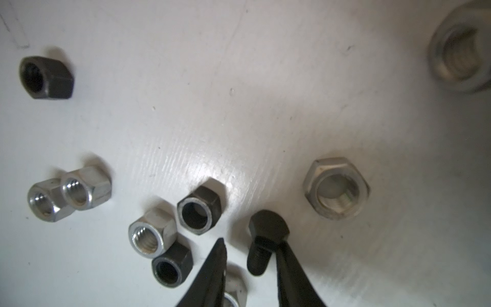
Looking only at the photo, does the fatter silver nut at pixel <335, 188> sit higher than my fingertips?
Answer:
Yes.
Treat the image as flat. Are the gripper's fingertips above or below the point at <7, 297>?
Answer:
The gripper's fingertips appear above the point at <7, 297> in the image.
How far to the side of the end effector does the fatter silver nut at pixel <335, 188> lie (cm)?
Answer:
The lateral offset of the fatter silver nut at pixel <335, 188> from the gripper fingertips is 4.1 centimeters to the right.
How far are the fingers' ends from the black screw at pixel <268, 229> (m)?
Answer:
Straight-line range from the fingertips to the black screw at pixel <268, 229>: 0.017 meters.
